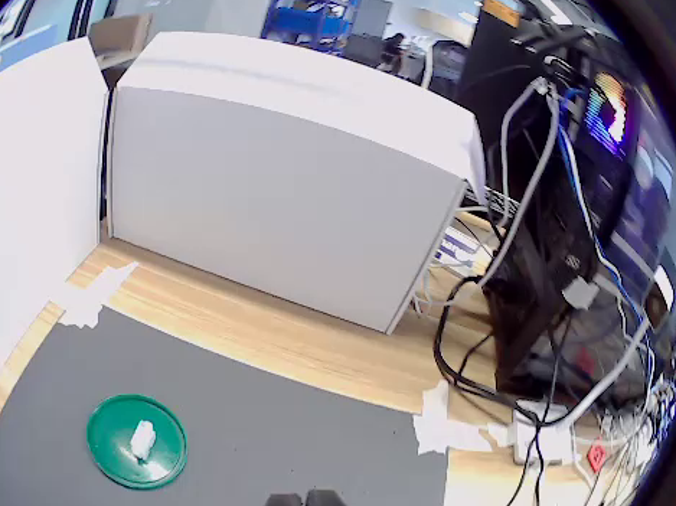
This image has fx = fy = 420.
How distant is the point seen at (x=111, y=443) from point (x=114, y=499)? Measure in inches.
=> 2.1 inches
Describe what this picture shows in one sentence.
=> A wooden table with a taped-down grey mat holds a small white object on a round green dish, with white panels behind it and a computer with tangled cables to the right.
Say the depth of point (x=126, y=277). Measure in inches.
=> 14.9 inches
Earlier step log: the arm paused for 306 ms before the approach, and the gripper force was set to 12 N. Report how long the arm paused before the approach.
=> 306 ms
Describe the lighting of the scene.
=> Bright indoor lighting
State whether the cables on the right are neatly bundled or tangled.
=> Tangled and loose
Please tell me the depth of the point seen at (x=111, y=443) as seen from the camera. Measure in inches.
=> 9.1 inches
